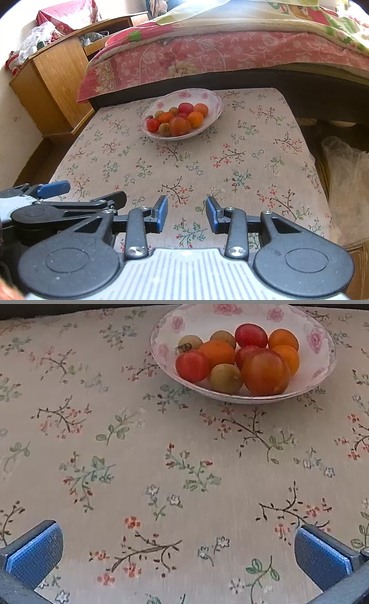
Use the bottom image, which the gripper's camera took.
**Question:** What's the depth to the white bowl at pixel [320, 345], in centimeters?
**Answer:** 33.7 centimeters

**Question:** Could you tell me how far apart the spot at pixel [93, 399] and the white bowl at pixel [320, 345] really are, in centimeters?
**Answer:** 23.1 centimeters

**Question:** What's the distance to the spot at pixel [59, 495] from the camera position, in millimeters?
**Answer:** 263 millimeters

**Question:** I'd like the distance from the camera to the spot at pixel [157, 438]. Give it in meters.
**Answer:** 0.299 meters

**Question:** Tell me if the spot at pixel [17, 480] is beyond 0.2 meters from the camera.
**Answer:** Yes

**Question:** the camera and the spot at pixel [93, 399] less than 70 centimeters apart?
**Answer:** Yes

